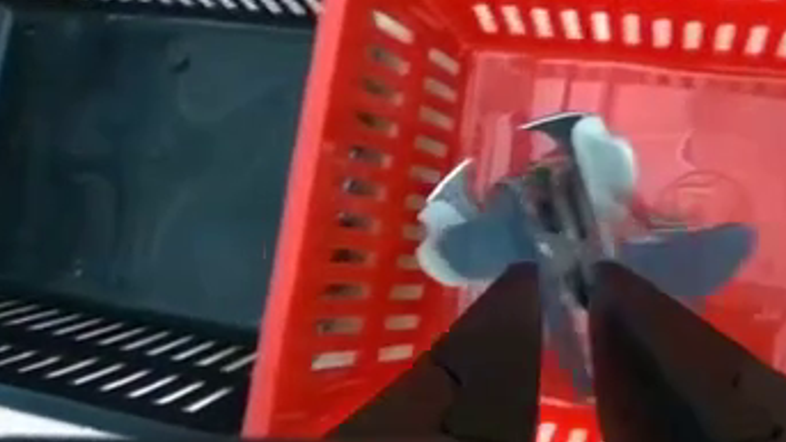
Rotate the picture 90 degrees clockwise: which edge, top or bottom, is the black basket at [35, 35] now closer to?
top
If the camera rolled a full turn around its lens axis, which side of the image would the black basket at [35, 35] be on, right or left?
left
